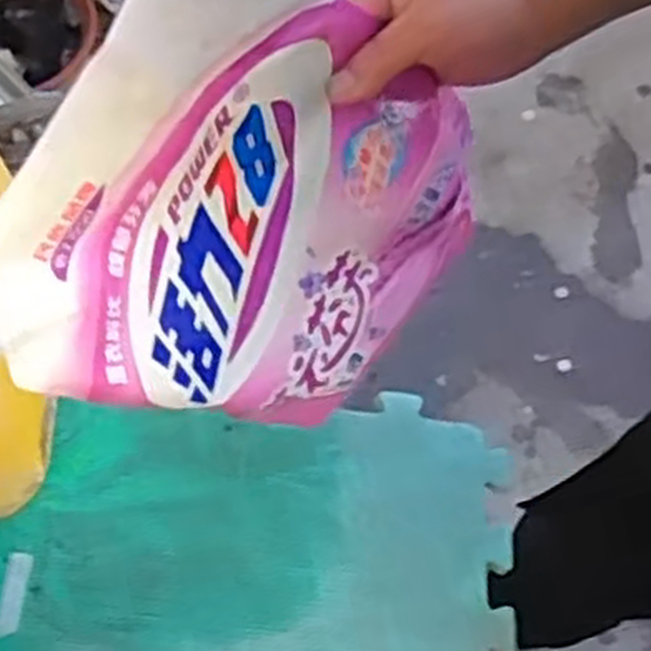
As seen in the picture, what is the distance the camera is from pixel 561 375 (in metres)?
1.382

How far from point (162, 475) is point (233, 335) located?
180 millimetres

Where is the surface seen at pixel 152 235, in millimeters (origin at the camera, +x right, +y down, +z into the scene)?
(-84, -43, 497)

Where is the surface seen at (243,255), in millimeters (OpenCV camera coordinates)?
(-43, -35, 540)

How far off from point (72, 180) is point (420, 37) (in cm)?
18.4

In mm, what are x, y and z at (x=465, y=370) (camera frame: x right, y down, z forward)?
(183, 64, 1384)

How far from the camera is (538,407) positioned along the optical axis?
1359 millimetres

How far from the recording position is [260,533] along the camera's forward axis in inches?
26.34

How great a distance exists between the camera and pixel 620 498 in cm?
77.5

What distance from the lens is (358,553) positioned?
0.678 meters

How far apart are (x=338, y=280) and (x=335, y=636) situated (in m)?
0.234

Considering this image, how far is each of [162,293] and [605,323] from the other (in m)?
1.005

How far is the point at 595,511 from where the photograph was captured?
0.776m

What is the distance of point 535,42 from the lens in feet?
1.736

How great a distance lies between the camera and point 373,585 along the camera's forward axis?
669 millimetres

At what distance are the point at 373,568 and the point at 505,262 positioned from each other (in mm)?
840

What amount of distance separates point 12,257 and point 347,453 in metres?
0.335

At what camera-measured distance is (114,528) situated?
0.667 metres
